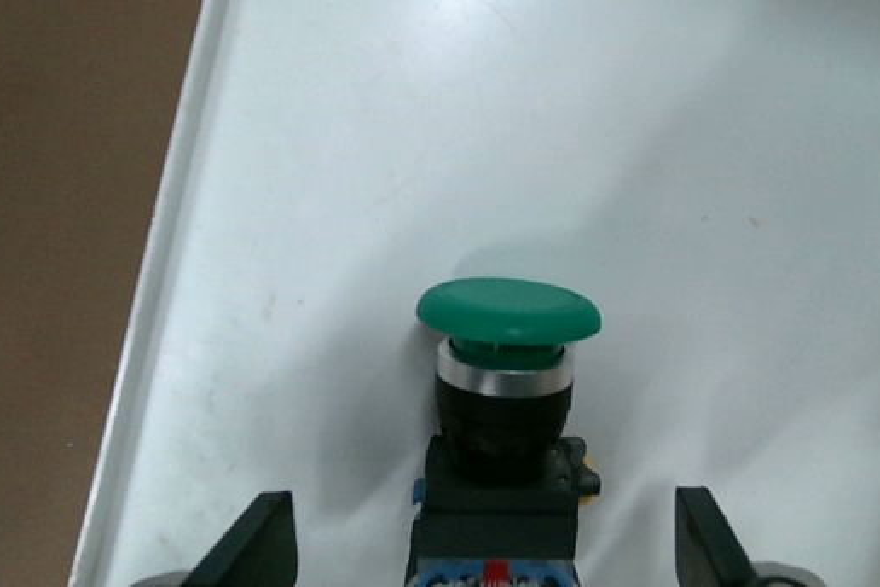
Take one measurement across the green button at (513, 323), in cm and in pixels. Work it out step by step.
Physical size ≈ 4.2 cm
Endpoints: (425, 323), (599, 323)
Apparent size = 599 − 425 = 174 px
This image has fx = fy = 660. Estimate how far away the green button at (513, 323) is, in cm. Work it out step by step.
Distance from the camera = focal length × physical size ÷ apparent size = 660 × 4.2 ÷ 174 = 15.9 cm
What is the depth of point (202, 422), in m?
0.198
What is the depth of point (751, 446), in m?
0.209
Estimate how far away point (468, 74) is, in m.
0.193
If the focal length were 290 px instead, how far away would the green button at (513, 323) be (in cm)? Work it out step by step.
Distance from the camera = focal length × physical size ÷ apparent size = 290 × 4.2 ÷ 174 = 7.0 cm
